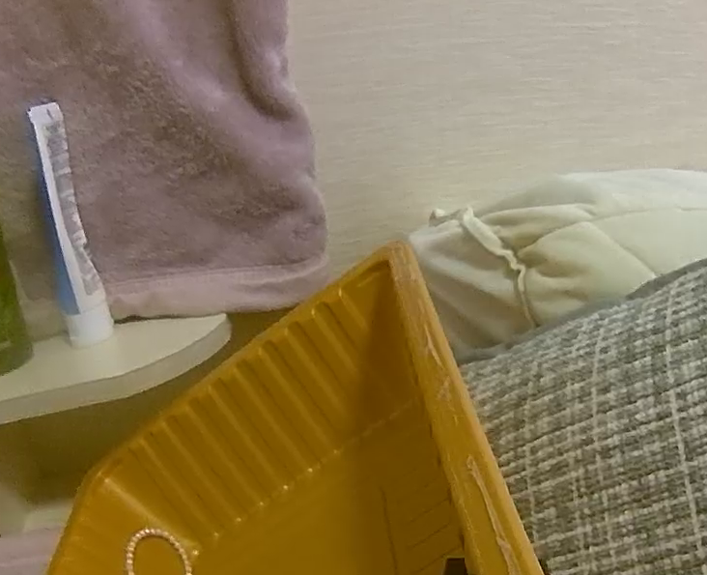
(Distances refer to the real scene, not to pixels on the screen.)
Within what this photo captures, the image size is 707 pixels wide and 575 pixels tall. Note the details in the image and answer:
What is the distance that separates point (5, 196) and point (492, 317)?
0.300m

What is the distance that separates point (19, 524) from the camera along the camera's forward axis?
1.336 ft

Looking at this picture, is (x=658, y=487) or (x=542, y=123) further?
(x=542, y=123)

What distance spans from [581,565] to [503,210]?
0.223 meters

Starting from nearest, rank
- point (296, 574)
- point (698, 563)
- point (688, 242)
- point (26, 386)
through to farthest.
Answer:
point (698, 563), point (296, 574), point (688, 242), point (26, 386)

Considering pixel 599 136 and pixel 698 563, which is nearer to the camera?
pixel 698 563

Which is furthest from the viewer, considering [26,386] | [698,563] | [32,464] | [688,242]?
[32,464]

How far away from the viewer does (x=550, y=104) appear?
468 mm

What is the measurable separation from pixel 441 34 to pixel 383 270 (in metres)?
0.201

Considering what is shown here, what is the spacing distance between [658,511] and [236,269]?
0.289 meters

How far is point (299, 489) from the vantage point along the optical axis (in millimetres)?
346

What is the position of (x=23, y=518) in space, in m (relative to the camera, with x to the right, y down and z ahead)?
(-0.221, 0.138, 0.413)

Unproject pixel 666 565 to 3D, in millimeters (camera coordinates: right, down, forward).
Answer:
(96, 85, 193)

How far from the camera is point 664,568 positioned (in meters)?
0.193

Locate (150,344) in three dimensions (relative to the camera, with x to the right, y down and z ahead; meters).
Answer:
(-0.114, 0.029, 0.387)

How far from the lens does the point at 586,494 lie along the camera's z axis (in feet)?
0.758

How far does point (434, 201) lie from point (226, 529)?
0.825ft

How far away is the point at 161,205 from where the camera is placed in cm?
41.5

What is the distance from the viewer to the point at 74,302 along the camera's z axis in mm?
391

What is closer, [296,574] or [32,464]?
[296,574]

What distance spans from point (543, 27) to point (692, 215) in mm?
184

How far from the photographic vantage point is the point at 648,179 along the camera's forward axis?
1.216 ft

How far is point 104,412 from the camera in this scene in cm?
45.0
